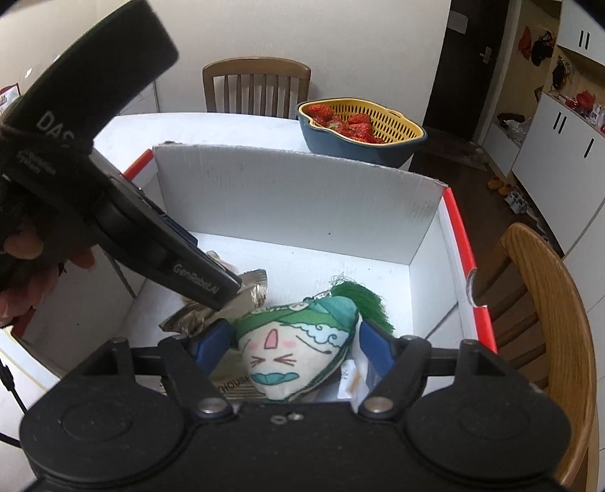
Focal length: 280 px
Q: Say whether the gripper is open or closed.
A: Open
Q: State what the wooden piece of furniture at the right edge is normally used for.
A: Sitting on
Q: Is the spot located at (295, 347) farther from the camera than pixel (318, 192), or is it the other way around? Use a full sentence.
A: From the camera's viewpoint, the farther of the spot located at (295, 347) and pixel (318, 192) is pixel (318, 192).
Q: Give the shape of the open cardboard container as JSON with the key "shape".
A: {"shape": "rectangular"}
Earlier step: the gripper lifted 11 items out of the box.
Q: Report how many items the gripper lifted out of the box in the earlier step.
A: 11 items
